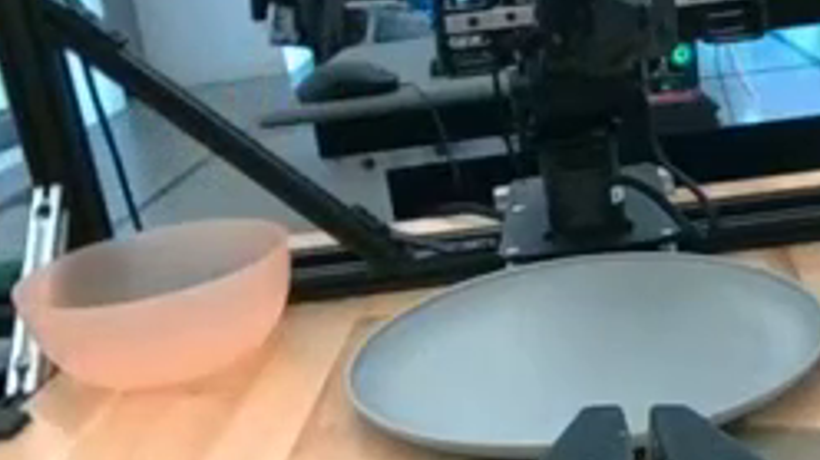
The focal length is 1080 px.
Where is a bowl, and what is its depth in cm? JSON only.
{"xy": [150, 306], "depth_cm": 61.1}
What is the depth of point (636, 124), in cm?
78.0
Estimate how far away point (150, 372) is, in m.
0.645
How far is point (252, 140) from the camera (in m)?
0.754
